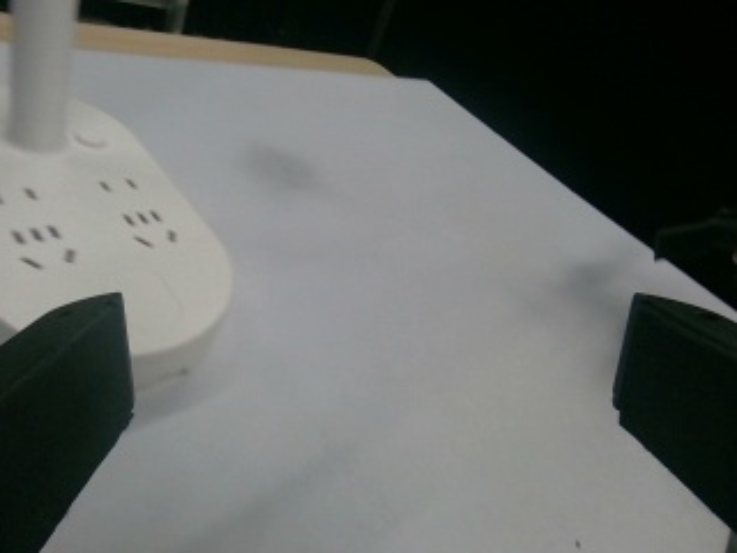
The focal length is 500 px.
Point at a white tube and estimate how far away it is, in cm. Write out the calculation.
Pixel: (44, 58)
Edges: (10, 74), (67, 76)
Span in pixels = √((67 − 10)² + (76 − 74)²) = 57 px
True span ≈ 2.2 cm
Depth = focal length × true span ÷ span in pixels = 500 × 2.2 ÷ 57 = 19.3 cm
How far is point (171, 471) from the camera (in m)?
0.183
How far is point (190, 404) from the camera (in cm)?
20.5
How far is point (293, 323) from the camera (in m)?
0.260
